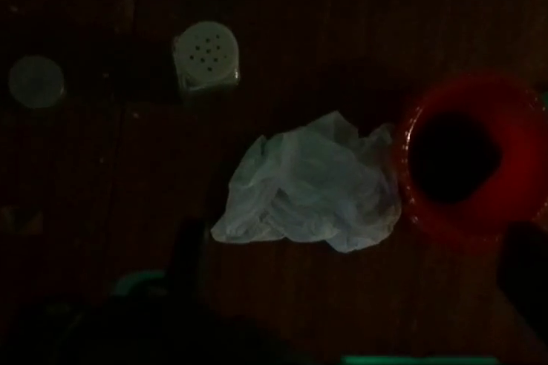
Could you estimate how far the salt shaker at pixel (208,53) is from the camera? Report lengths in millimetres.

Approx. 361 millimetres.

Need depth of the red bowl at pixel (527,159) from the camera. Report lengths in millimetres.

Approx. 476 millimetres.

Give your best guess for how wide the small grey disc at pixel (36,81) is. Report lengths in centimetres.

Approx. 4.3 centimetres.

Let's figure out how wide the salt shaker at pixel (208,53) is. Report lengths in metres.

Approx. 0.044 metres.

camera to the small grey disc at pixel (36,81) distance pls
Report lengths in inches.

Approx. 17.3 inches.

